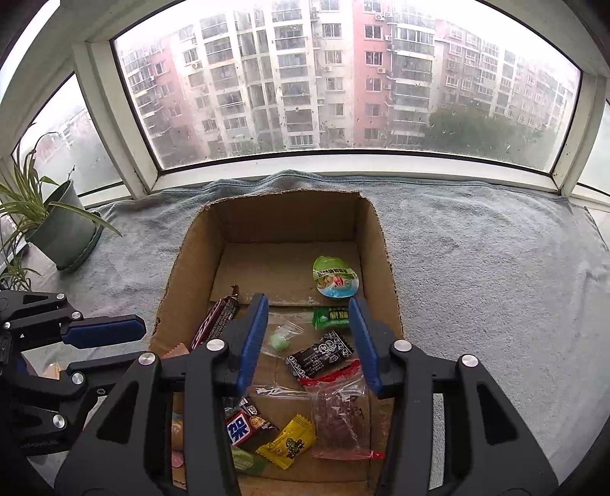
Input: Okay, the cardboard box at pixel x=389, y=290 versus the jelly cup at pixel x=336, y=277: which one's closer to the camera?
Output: the cardboard box
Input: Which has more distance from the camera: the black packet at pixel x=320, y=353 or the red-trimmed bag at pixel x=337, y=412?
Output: the black packet
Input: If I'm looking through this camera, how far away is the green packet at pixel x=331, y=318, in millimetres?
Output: 196 millimetres
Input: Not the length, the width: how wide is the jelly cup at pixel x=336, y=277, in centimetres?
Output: 4.1 centimetres
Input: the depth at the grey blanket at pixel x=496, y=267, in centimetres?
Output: 21.4 centimetres
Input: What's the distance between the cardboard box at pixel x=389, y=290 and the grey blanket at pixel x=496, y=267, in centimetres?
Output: 18.1 centimetres
